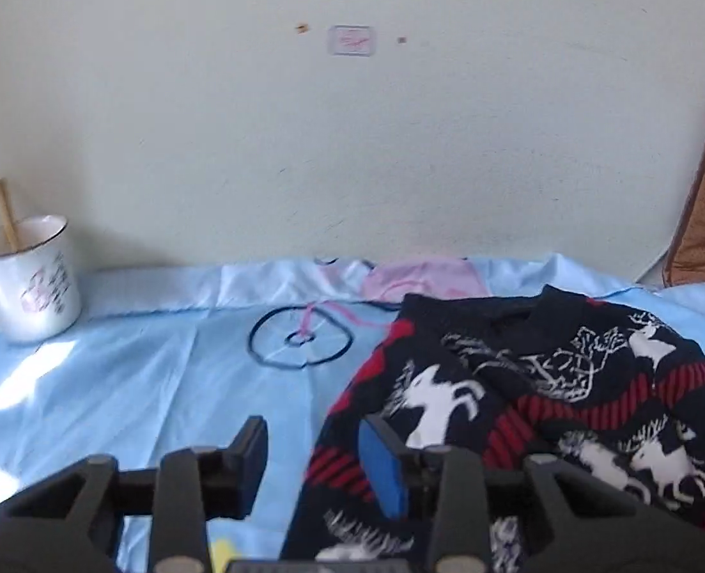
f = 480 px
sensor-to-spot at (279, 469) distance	26 centimeters
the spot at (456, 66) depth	37 centimeters
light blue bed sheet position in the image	(117, 389)
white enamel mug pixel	(21, 287)
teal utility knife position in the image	not in this picture
